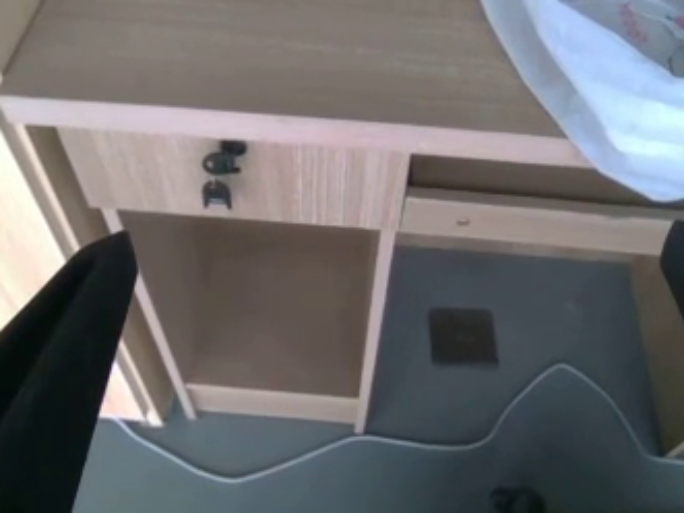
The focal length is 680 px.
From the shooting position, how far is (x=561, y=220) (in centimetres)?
58.9

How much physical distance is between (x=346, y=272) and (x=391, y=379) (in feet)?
0.65

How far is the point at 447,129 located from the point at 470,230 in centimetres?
13.8

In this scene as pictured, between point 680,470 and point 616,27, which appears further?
point 680,470

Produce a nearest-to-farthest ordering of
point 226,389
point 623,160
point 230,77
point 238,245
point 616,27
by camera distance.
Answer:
point 623,160 → point 230,77 → point 616,27 → point 226,389 → point 238,245

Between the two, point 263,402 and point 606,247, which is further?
point 263,402

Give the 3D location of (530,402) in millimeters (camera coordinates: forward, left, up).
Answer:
(1116, -312, -242)

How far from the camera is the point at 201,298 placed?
101.6 cm

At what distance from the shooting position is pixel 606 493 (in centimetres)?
103.8

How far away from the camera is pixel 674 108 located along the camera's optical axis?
0.43 m

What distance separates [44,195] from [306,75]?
260 millimetres

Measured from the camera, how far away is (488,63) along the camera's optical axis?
1.766 ft

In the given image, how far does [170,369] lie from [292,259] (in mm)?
289

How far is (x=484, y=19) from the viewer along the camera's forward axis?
57.2 cm

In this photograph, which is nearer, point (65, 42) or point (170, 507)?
point (65, 42)

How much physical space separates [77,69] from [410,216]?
0.29m

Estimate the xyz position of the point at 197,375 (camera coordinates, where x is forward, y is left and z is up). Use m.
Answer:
(0.995, 0.215, -0.177)

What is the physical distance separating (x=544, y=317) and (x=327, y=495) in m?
0.50

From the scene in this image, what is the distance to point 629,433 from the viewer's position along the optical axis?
1.09m

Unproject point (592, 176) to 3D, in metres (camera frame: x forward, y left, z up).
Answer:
(0.587, -0.216, 0.068)

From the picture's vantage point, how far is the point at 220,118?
0.49m

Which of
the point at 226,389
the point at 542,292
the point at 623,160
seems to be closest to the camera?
the point at 623,160

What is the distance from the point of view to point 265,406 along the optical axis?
3.387 feet
